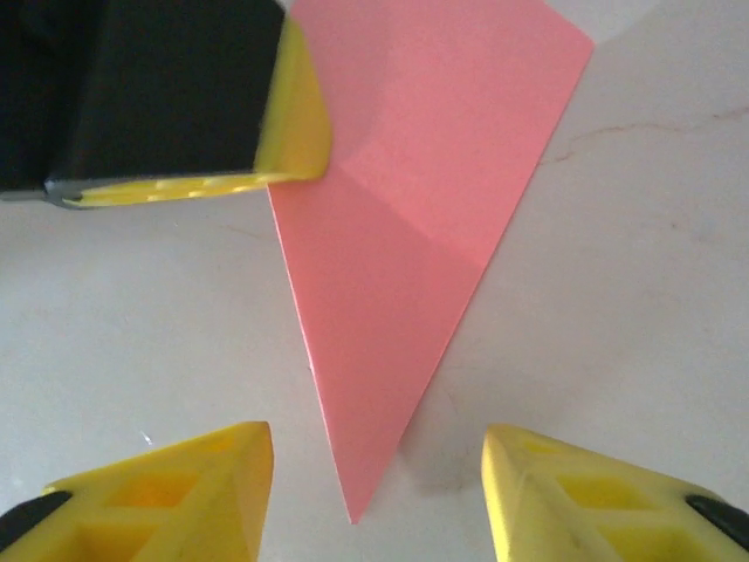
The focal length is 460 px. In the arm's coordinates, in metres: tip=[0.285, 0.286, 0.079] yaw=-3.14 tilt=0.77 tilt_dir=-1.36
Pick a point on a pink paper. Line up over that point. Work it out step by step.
Pink paper: at (500, 73)
Going straight down, the gripper lands at: (414, 433)
Error right in the picture ≈ 0.036 m
Error up in the picture ≈ 0.128 m
Picture right, in the arm's axes = (cos(yaw), sin(yaw)) = (cos(-3.14), sin(-3.14)) = (-1.000, -0.002)
Picture up, in the arm's axes = (-sin(yaw), cos(yaw)) = (0.002, -1.000)
Move = error right × picture right + error up × picture up = 0.036 × (-1.000, -0.002) + 0.128 × (0.002, -1.000) = (-0.036, -0.128) m
Target = tip + move = (0.285, 0.286) + (-0.036, -0.128) = (0.249, 0.158) m
Distance to move = √((-0.036)² + (-0.128)²) = 0.133 m
Lined up to begin with (within 0.02 m)? 0.133 ≥ 0.02, so no
